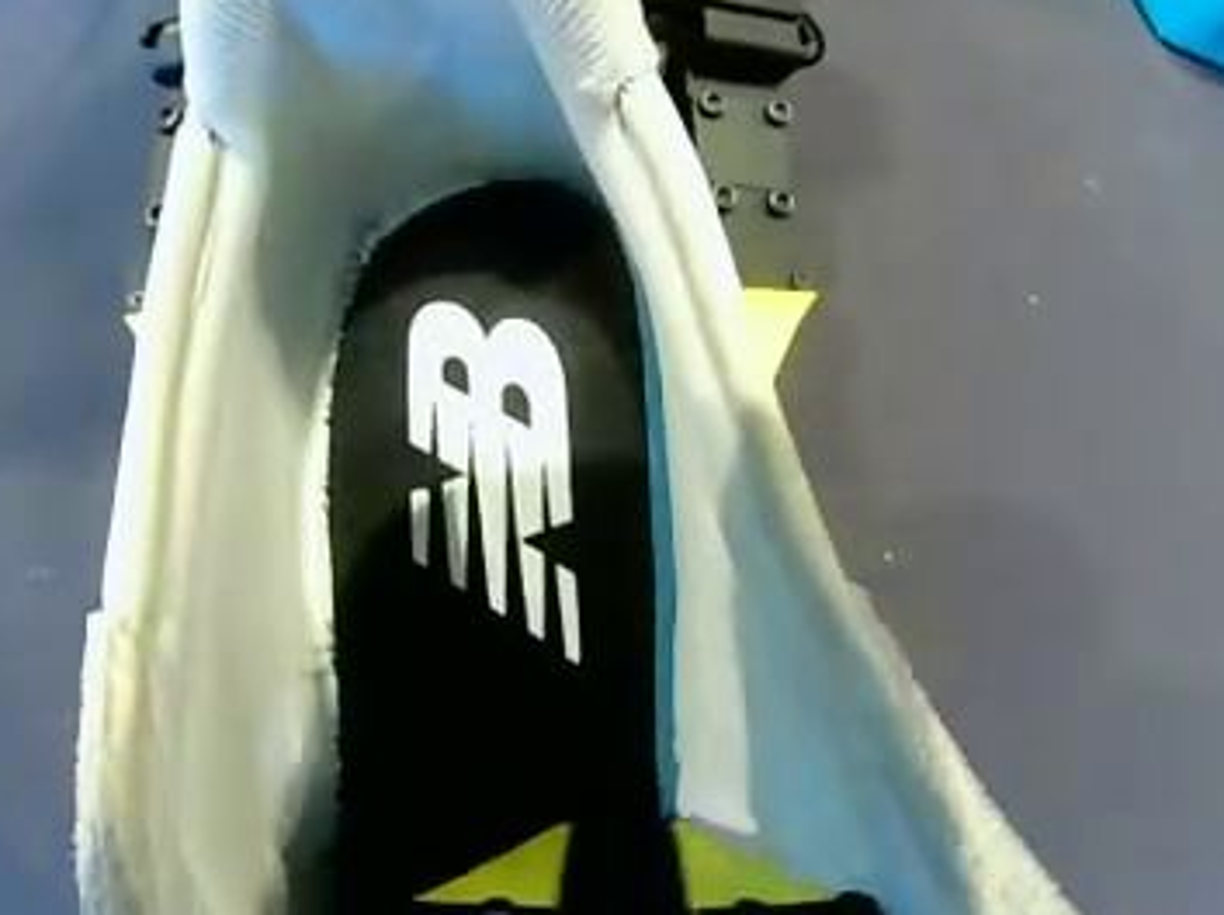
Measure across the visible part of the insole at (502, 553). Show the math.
Actual span ≈ 4.9 cm
Edges: (334, 555), (650, 552)
Apparent span = √((650 - 334)² + (555 - 552)²) = 316 px
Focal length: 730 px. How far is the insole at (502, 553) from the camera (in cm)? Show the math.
Depth = focal length × actual span / apparent span = 730 × 4.9 / 316 = 11.3 cm
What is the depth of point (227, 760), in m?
0.078
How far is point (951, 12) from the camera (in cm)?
17.7
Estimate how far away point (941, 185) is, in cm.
17.1
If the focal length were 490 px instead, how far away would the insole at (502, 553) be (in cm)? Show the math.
Depth = focal length × actual span / apparent span = 490 × 4.9 / 316 = 7.6 cm
